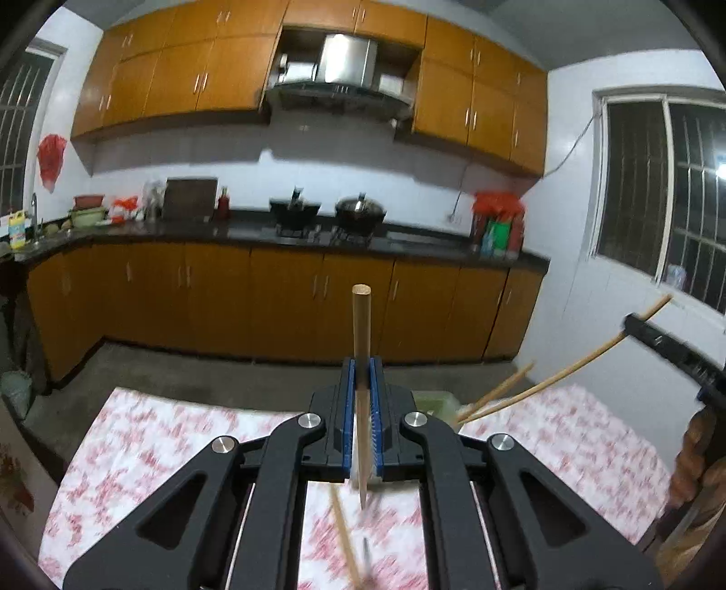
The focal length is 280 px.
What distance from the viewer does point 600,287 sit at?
48.88 inches

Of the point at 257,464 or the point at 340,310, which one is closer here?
the point at 257,464

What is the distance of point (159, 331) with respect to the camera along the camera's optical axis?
4.474 ft

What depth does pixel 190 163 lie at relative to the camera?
155.8cm

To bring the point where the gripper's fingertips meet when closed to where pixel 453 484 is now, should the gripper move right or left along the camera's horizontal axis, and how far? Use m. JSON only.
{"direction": "right", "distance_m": 0.021}

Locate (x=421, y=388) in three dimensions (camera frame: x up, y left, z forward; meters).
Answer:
(-0.563, -0.354, 1.591)

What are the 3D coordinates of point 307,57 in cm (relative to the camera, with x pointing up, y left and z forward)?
(168.7, 39.1, 143.4)

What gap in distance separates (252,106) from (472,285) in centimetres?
168.3

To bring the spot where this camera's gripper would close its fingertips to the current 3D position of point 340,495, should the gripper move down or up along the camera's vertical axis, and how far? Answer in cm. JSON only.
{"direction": "down", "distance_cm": 25.2}

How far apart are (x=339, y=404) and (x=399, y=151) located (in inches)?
80.99

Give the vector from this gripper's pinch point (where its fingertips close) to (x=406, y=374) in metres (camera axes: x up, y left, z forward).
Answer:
(-0.473, -0.280, 1.590)

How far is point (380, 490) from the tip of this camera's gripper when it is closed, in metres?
0.332

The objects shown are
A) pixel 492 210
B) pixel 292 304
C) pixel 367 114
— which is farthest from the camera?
pixel 492 210

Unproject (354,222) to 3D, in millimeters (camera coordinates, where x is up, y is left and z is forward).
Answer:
(423, 45, 1610)

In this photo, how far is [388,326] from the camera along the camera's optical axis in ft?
5.335

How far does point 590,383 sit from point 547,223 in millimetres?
1173

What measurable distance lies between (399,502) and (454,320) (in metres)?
1.485

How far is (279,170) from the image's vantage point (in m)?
1.720

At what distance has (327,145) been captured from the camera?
67.78 inches

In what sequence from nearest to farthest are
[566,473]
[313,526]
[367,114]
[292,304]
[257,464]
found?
1. [257,464]
2. [313,526]
3. [566,473]
4. [292,304]
5. [367,114]

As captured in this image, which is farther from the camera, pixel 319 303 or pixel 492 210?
pixel 492 210

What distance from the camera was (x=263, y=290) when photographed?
140.9cm

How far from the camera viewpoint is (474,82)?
4.486 ft

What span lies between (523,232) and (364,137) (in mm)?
1446

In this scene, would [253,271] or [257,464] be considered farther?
[253,271]

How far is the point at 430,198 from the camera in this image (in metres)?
1.984

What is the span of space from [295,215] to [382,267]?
0.569 metres
